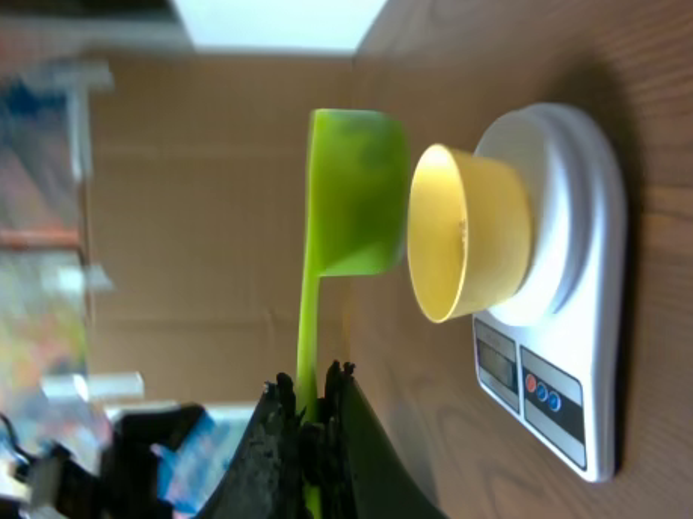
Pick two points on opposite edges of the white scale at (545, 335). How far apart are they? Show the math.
Physical size ≈ 21.7 cm
Opposite edges: (548, 446), (551, 104)
Apparent size = √((551 − 548)² + (446 − 104)²) = 342 px
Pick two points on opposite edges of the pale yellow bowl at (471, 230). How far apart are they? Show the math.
Physical size ≈ 9.7 cm
Opposite edges: (470, 154), (470, 313)
Apparent size = 313 − 154 = 159 px
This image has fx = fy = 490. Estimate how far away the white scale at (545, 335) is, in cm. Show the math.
Distance from the camera = focal length × physical size / apparent size = 490 × 21.7 / 342 = 31.1 cm
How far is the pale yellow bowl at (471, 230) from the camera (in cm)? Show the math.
Distance from the camera = focal length × physical size / apparent size = 490 × 9.7 / 159 = 29.9 cm
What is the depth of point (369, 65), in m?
0.902
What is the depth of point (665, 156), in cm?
24.1
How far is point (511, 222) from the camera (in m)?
0.284
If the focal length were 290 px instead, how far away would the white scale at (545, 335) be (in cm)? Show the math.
Distance from the camera = focal length × physical size / apparent size = 290 × 21.7 / 342 = 18.4 cm
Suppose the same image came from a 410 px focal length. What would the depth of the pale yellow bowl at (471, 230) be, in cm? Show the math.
Distance from the camera = focal length × physical size / apparent size = 410 × 9.7 / 159 = 25.0 cm
